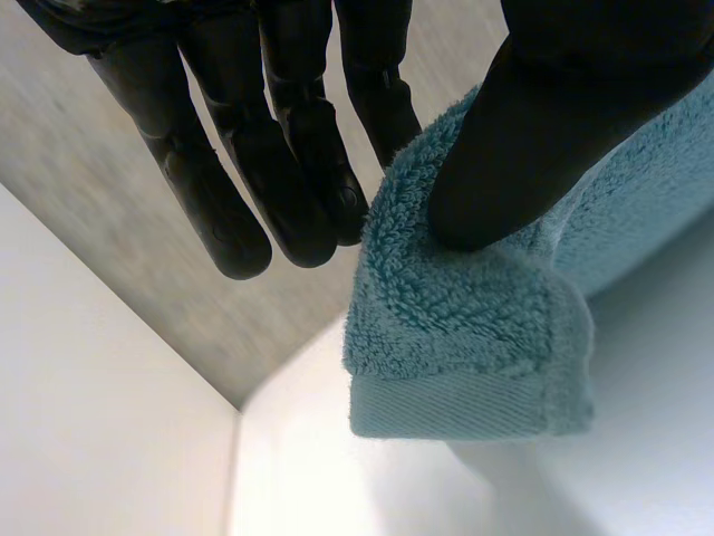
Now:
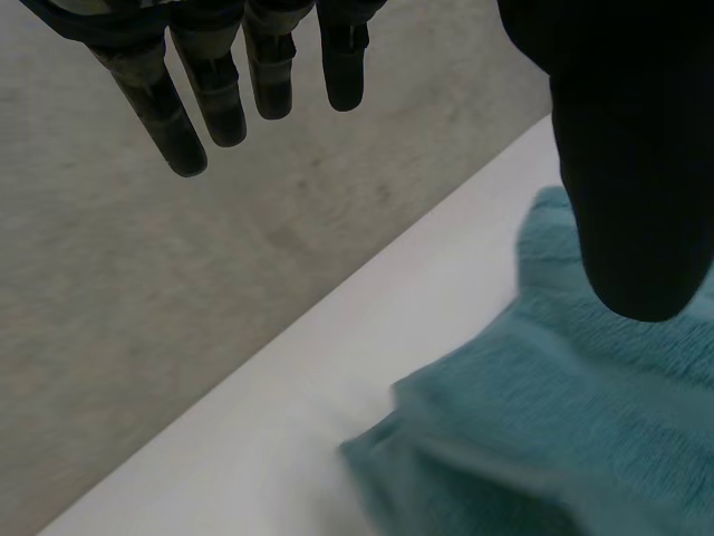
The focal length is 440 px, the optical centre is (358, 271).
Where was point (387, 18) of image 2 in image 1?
out of view
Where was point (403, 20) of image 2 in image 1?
out of view
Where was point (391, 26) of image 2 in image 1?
out of view
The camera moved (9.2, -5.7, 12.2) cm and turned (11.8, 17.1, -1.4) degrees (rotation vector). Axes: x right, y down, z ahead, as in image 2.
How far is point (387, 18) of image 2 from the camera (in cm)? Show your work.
Same point in image 1: out of view, so can't triangulate
Estimated depth ≈ 70.7 cm
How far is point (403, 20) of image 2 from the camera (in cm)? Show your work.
Same point in image 1: out of view, so can't triangulate
Estimated depth ≈ 72.1 cm
